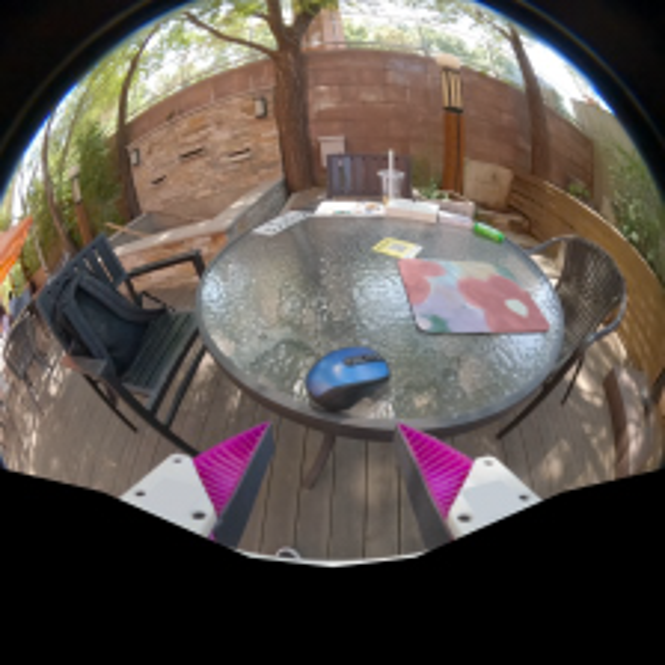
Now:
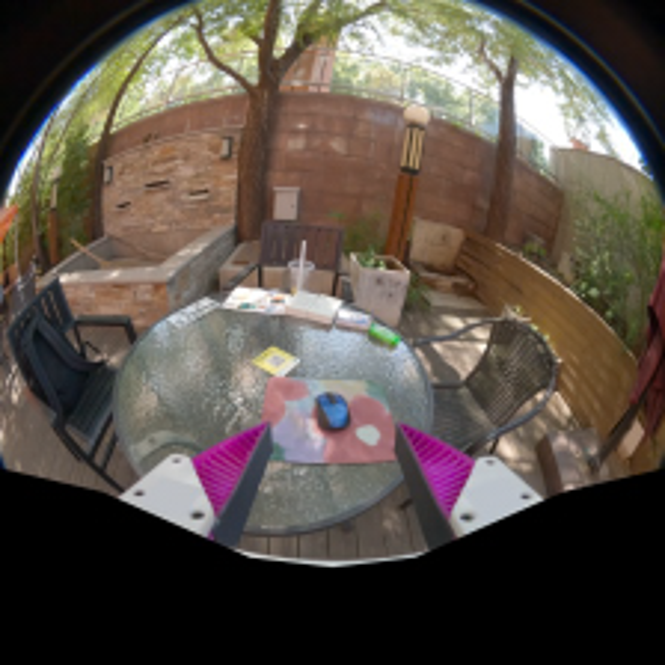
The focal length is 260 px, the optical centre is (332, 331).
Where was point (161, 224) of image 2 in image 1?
[204, 189]
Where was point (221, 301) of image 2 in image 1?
[311, 211]
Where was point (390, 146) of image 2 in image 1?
[425, 92]
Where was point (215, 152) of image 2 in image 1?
[249, 113]
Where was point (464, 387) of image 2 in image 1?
hidden
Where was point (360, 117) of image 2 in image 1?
[389, 67]
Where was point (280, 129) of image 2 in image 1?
[312, 84]
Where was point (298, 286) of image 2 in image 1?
[390, 194]
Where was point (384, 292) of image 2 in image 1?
hidden
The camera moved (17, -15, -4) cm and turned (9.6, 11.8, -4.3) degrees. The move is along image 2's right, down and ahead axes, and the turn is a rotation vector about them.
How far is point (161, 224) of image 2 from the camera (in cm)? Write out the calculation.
In image 1: (204, 189)
Lens distortion: too large to triangulate
Depth by eye ≈ 289.8 cm
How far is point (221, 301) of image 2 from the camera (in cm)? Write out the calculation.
In image 1: (311, 211)
Lens distortion: too large to triangulate
Depth by eye ≈ 80.7 cm
